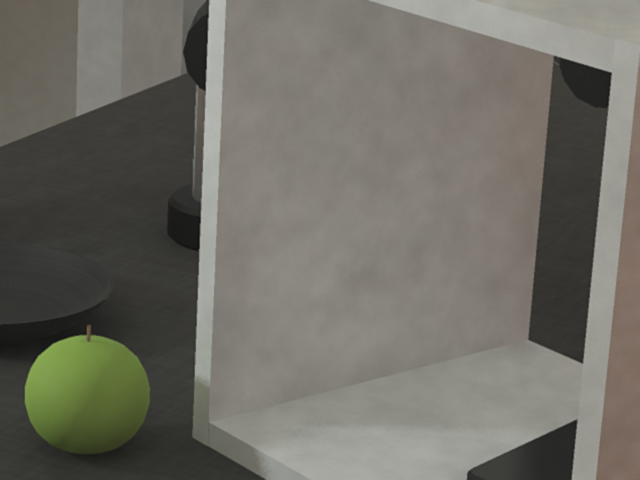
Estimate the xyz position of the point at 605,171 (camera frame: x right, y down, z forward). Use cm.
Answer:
(14.1, -3.4, 106.3)

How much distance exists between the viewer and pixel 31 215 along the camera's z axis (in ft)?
5.939

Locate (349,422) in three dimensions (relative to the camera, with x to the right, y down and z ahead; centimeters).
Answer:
(1.9, 11.7, 138.1)

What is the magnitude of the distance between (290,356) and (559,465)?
0.644ft

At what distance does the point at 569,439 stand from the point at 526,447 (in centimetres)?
3.3

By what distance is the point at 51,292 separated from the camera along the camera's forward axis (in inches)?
63.12

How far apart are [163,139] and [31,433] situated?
2.350 ft

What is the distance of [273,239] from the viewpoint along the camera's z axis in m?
1.361

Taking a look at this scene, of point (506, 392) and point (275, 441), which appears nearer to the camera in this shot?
point (275, 441)

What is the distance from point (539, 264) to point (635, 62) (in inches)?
28.81

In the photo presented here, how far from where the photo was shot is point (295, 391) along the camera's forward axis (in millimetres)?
1410

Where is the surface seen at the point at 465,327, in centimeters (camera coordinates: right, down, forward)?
(10.1, 6.1, 149.8)

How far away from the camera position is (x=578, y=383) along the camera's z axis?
1467 mm

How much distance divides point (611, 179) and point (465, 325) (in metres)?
0.448

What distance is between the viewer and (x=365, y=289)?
1.425 metres

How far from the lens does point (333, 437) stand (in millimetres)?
1356

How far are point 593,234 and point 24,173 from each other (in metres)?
0.509

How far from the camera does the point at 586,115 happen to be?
7.331ft

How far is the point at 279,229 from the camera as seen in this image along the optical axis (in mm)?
1362

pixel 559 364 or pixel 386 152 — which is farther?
pixel 559 364
